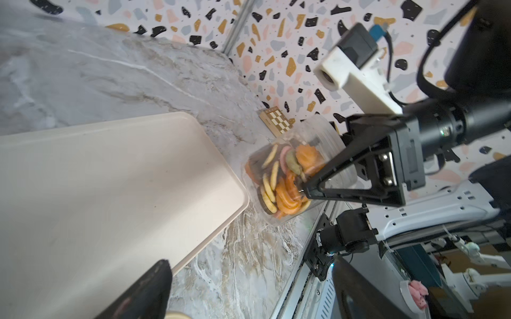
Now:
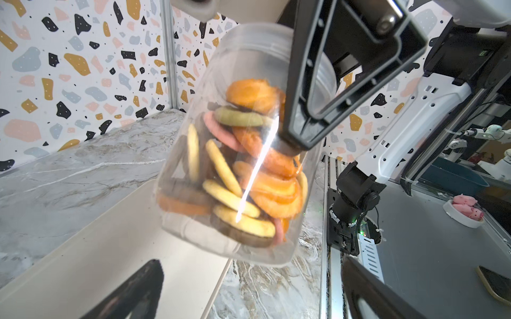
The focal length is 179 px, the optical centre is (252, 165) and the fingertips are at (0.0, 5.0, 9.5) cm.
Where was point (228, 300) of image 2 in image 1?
[210, 257]
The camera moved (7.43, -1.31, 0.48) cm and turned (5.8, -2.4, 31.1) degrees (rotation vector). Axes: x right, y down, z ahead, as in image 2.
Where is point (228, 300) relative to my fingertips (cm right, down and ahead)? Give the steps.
Match in image 1: (210, 257)
Lens distortion: small, but non-square pixels can throw off triangulation
Depth ≈ 29.6 cm
Right of the camera ≈ -3.9 cm
Down from the camera ≈ 20.9 cm
From the fingertips = (right, down, depth) − fingertips = (-3.9, 20.9, 29.6) − (0.0, 5.0, 9.5) = (-3.9, 15.9, 20.1) cm
Would the fingertips close on that exact spot? no
